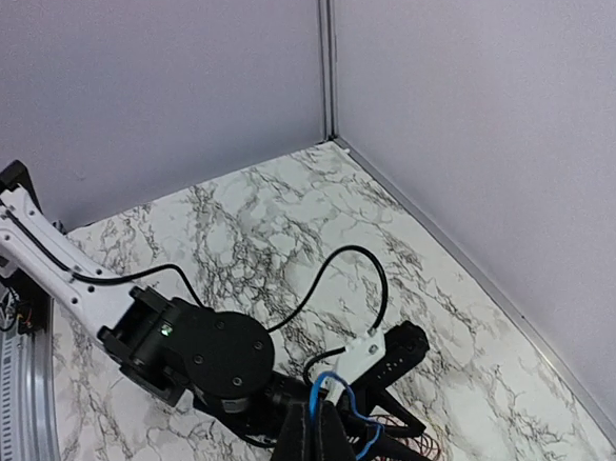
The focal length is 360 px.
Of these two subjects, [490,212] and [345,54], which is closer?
[490,212]

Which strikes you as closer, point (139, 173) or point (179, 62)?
point (179, 62)

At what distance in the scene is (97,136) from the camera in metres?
0.67

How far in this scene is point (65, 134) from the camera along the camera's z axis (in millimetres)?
635

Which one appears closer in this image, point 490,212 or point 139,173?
point 490,212

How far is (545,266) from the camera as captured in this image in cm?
43.8

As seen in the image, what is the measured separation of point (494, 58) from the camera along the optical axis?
40.0 cm

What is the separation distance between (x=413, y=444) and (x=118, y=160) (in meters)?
0.78

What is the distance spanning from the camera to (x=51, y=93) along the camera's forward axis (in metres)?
0.57

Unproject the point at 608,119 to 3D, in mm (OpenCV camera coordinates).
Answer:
(322, -120, 284)

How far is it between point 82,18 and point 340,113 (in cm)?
62.8

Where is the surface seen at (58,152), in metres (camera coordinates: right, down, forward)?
(-0.541, -0.171, 0.648)

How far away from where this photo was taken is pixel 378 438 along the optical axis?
0.23 m

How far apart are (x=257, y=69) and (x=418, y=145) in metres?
0.40

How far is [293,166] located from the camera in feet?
2.68

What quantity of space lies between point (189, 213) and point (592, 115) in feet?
2.32

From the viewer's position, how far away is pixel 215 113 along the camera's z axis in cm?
77.9
